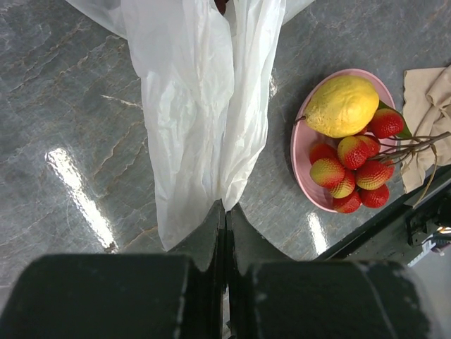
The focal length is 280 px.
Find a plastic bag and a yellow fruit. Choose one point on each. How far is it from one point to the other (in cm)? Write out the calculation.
Plastic bag: at (202, 63), depth ≈ 14.9 cm
Yellow fruit: at (342, 107), depth ≈ 30.8 cm
Difference across the image ≈ 14.1 cm
Depth difference = 30.8 - 14.9 = 15.9 cm
Total distance = sqrt(difference across the image^2 + depth difference^2) = sqrt(14.1^2 + 15.9^2) = 21.3 cm
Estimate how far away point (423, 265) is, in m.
0.574
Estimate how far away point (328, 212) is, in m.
0.431
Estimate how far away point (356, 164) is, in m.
0.332
